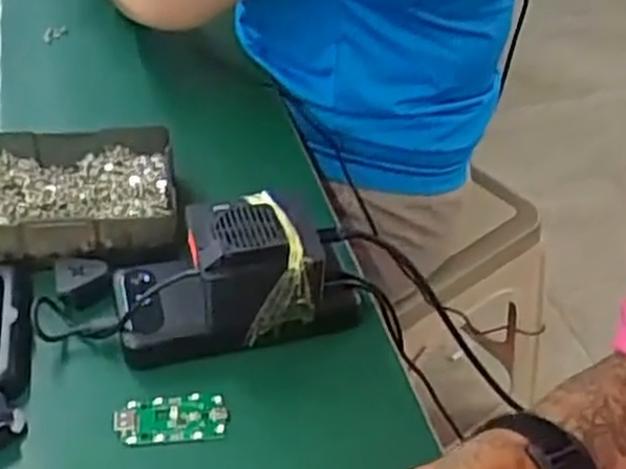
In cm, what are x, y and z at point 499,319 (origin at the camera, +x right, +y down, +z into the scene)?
(23.7, 10.9, 102.8)

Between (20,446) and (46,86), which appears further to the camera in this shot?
(46,86)

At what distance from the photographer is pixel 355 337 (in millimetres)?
550

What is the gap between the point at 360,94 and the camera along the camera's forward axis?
0.767 m

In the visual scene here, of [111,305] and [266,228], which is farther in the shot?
[111,305]

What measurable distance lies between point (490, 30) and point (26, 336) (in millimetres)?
514

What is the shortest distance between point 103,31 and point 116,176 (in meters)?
0.307

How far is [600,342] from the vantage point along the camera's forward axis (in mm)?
1546

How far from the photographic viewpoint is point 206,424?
483 millimetres

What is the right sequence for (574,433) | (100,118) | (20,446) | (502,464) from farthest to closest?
(100,118) > (20,446) > (574,433) > (502,464)

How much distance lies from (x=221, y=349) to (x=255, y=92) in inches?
14.76

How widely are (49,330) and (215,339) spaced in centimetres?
11.5

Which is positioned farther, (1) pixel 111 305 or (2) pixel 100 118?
(2) pixel 100 118

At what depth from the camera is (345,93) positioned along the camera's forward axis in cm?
77.2

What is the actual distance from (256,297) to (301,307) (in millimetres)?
31

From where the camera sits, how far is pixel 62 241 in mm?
564

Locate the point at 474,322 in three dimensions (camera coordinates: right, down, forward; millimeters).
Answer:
(200, 110, 1004)

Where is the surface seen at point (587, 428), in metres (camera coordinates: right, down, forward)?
(0.135, 0.096, 0.398)

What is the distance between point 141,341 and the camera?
0.502 meters

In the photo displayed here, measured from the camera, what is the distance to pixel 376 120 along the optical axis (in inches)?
30.67

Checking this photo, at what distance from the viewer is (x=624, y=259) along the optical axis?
1711mm

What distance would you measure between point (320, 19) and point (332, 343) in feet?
1.059

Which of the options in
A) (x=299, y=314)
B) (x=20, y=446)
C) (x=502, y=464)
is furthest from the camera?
(x=299, y=314)
